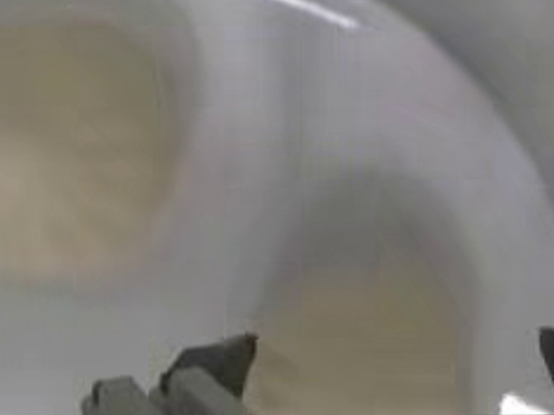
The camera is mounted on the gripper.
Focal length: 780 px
* **estimated 3D distance, the point at 500,411 to the point at 371,376 (cm):** 4.8
* **the point at 500,411 camera depth (cm):** 27.0
* **viewer distance to the point at 425,166 (cm):** 27.3
